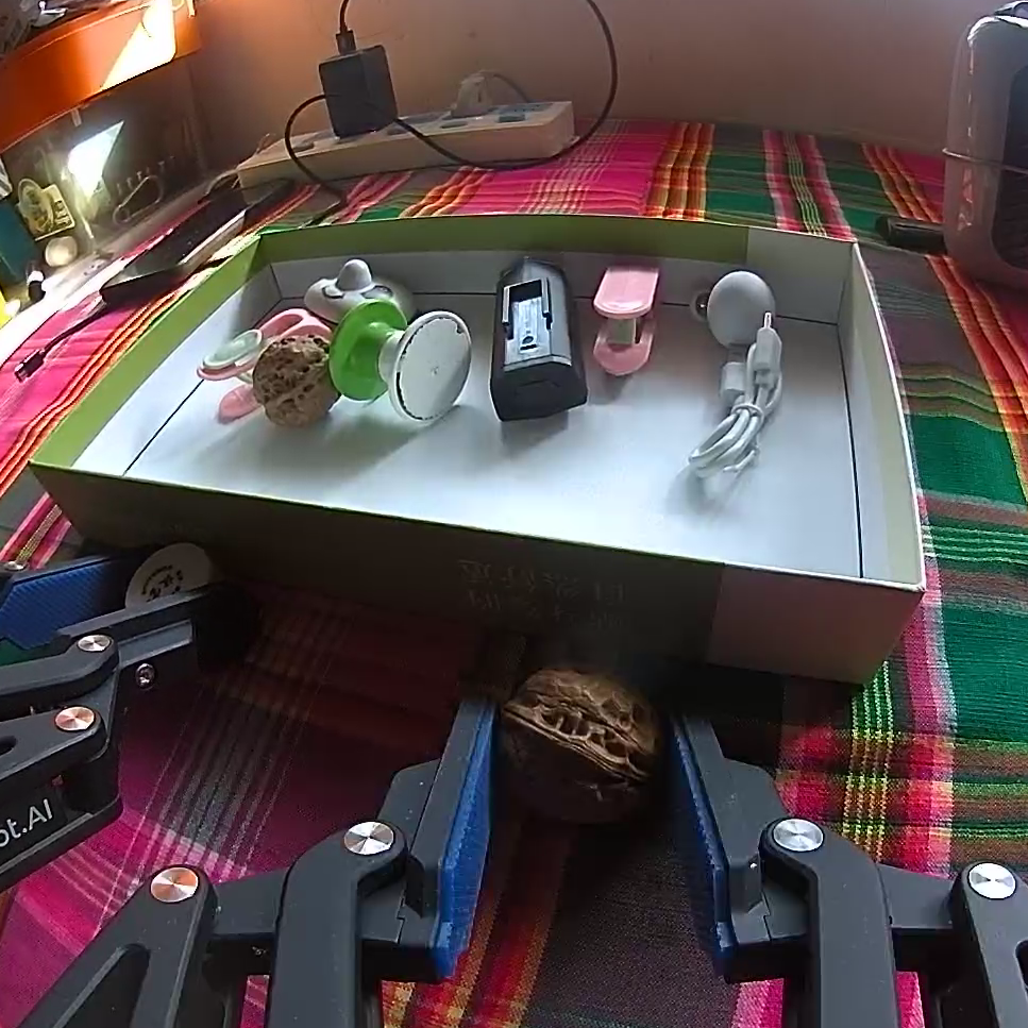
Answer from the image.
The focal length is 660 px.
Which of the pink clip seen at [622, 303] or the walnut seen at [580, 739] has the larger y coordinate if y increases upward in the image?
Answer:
The pink clip
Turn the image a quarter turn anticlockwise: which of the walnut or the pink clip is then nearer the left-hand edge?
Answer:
The pink clip
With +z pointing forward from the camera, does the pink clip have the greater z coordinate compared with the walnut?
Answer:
Yes
